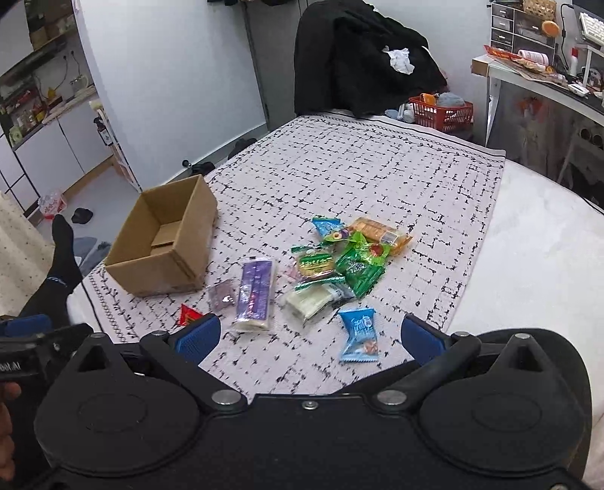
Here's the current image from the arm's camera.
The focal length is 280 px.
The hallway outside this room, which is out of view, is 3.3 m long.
> Is the distance from the camera to the blue candy at (359, 334) greater than the distance to the bed at (547, 241)?
no
> Pixel (468, 175) is how far from the red basket at (441, 113)?
About 24.0 cm, straight-line.
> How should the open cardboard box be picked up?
Grip one of its side walls firmly but without crushing the cardboard.
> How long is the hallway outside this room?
The hallway is 3.3 m long.
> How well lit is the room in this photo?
Brightly and fairly evenly lit
> What's the depth of the orange pack at (380, 233) in this frame?
Looks like 40.6 cm.
> I wonder if the red basket at (441, 113) is further away from the camera than the long purple pack at (255, 292).
yes
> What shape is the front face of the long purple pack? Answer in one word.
Rectangular
